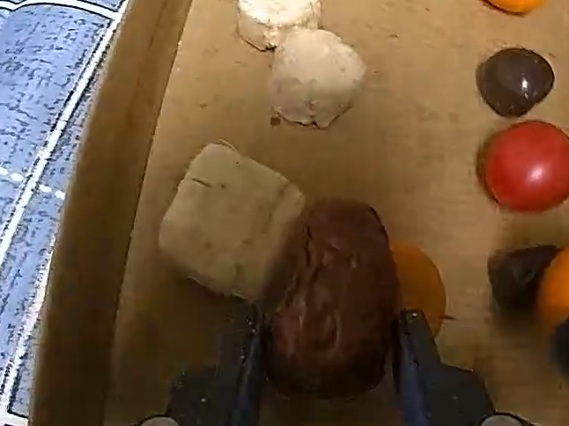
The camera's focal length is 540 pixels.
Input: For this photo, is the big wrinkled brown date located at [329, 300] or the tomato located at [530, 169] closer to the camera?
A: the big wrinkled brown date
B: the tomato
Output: A
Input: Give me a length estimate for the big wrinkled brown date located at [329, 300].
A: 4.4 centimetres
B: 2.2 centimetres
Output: A
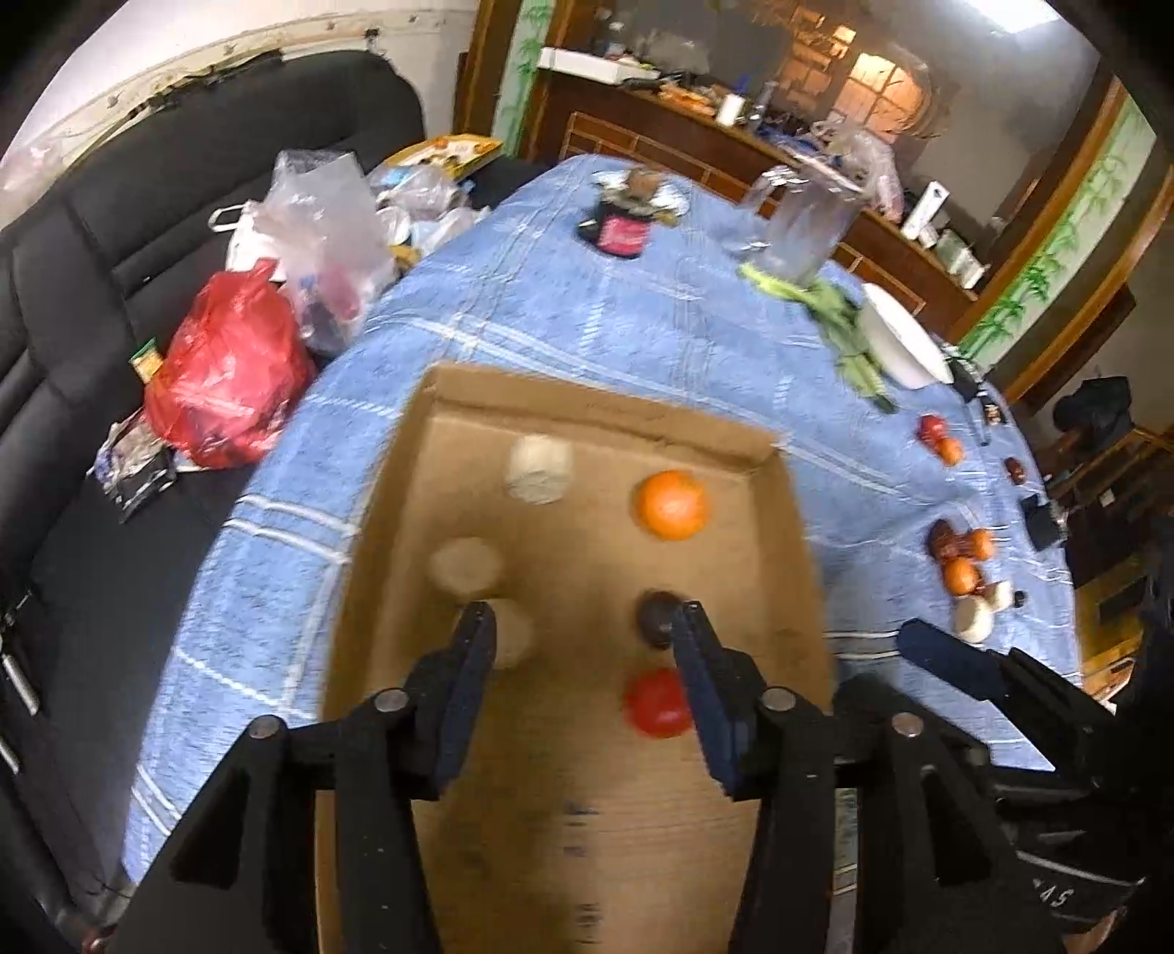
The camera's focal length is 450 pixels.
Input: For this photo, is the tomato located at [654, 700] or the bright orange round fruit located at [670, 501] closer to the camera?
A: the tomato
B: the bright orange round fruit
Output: A
